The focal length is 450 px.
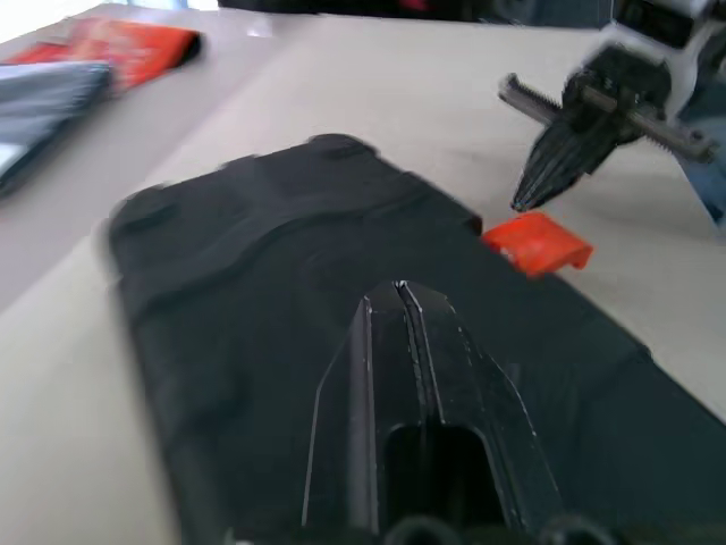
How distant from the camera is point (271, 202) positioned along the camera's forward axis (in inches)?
9.08

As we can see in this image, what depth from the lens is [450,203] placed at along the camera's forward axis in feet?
0.717

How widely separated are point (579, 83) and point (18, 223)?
363mm

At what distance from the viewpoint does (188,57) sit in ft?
1.836

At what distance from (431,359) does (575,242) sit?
177 millimetres

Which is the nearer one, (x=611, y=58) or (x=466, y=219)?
(x=466, y=219)

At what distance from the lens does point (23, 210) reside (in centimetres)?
30.9

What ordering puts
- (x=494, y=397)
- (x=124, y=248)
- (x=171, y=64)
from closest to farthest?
(x=494, y=397) < (x=124, y=248) < (x=171, y=64)

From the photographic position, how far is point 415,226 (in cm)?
20.3

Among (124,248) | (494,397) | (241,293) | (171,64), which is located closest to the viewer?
(494,397)

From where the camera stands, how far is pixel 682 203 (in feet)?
1.016

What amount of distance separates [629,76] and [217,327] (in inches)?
9.93

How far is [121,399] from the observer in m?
0.193

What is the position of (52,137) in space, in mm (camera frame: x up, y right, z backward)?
(110, -249, -359)

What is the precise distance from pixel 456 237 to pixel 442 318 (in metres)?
0.127

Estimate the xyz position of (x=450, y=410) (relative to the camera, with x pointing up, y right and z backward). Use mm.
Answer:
(-18, 12, -59)

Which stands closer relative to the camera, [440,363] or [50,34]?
[440,363]

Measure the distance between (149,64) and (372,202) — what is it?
0.433 m

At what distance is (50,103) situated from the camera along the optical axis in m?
0.383

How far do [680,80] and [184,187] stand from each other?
0.945 feet

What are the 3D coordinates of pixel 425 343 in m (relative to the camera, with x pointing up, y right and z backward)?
(-0.010, 0.010, -0.068)

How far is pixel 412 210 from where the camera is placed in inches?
8.33
